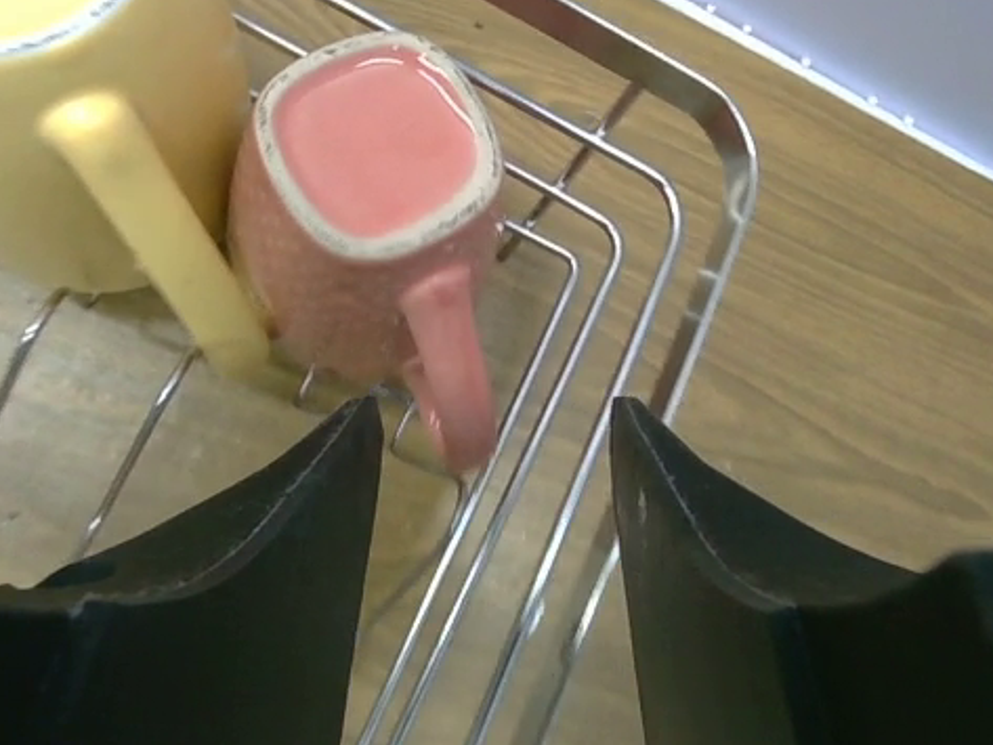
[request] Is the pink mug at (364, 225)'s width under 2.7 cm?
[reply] no
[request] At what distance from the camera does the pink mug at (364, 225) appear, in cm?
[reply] 15.1
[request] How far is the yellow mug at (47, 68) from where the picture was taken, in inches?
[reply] 5.2
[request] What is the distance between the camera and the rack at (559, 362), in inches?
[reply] 10.9
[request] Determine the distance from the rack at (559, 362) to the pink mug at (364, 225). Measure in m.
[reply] 0.137
